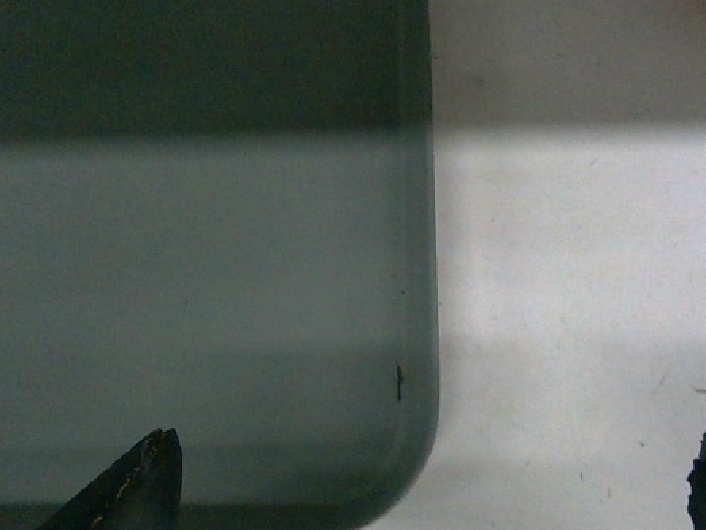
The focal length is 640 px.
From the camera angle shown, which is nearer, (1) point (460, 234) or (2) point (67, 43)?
(1) point (460, 234)

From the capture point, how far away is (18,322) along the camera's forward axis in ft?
0.610

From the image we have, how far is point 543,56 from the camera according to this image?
20.8 cm

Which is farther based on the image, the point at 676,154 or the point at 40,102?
the point at 40,102

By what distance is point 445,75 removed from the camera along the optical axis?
209 millimetres

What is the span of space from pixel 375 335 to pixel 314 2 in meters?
0.127

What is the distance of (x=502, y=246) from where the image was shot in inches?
7.06

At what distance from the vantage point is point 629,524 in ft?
0.474

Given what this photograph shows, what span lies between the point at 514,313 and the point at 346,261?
4.9 centimetres

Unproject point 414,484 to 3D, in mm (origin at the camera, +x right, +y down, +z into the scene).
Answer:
(15, 55, 153)

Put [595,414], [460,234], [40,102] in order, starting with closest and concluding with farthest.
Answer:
[595,414], [460,234], [40,102]

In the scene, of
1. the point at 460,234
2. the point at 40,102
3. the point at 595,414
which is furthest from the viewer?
the point at 40,102

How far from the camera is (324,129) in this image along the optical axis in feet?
0.665

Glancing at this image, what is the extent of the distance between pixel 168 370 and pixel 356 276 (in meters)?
0.058

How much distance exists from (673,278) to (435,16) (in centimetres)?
11.8

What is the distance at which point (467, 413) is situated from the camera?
0.525ft

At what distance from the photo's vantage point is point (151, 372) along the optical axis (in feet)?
0.570

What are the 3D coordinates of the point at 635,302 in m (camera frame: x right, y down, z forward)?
(0.076, 0.010, 0.168)

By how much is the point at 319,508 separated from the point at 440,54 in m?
0.148

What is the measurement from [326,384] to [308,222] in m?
0.050

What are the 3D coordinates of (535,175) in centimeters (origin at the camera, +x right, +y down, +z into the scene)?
(5.5, -2.7, 18.9)

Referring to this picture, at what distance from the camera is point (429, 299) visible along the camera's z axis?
170 mm

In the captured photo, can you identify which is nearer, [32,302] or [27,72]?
[32,302]
